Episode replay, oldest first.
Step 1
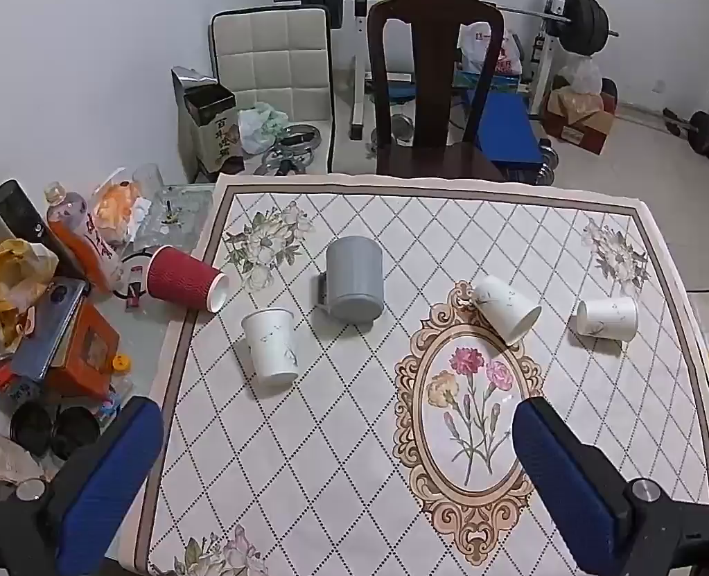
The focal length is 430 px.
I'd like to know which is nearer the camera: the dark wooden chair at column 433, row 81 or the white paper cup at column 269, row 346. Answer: white paper cup
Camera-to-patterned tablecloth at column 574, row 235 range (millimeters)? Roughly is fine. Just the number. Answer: 727
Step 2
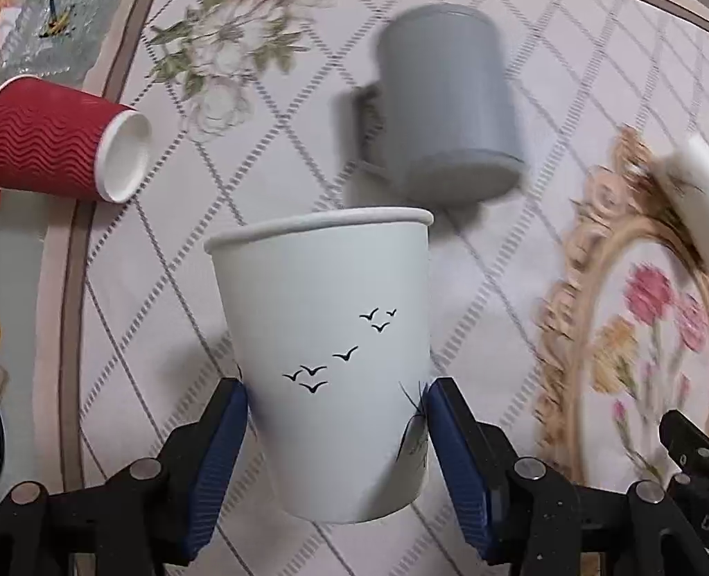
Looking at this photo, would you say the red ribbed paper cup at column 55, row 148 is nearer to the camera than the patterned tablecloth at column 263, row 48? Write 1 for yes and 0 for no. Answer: 1
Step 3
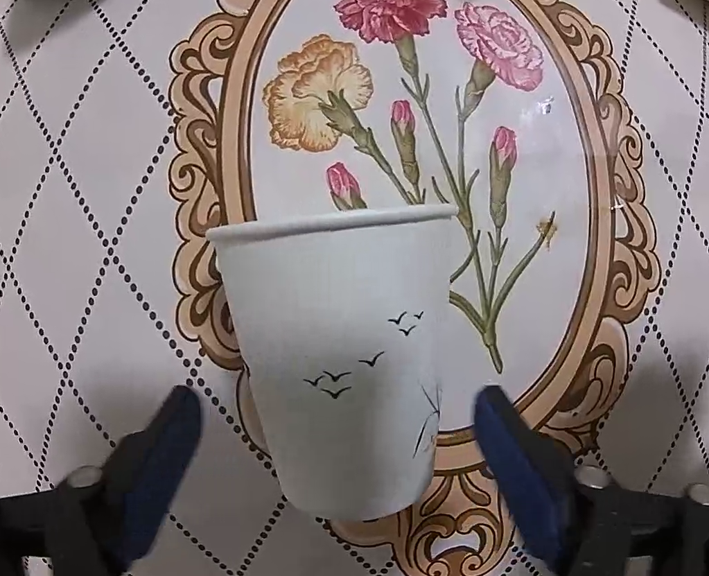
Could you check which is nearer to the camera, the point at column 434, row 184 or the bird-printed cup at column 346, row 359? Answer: bird-printed cup at column 346, row 359
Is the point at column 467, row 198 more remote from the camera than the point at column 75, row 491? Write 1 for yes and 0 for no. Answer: 1
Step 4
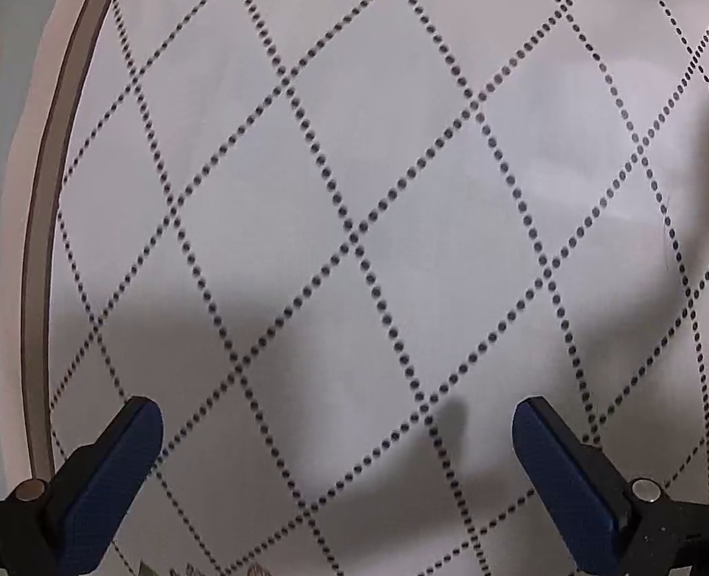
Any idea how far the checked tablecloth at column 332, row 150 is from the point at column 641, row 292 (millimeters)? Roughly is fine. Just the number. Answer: 126
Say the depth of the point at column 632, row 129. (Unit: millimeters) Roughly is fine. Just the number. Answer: 129
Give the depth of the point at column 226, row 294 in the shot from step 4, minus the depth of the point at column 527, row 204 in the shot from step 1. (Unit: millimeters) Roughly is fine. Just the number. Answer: -622
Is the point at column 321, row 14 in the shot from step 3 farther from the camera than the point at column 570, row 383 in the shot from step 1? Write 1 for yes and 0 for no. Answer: 0
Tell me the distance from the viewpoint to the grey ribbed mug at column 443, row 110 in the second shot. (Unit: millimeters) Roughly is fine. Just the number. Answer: 198
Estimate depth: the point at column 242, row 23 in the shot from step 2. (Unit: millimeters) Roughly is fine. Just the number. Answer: 289
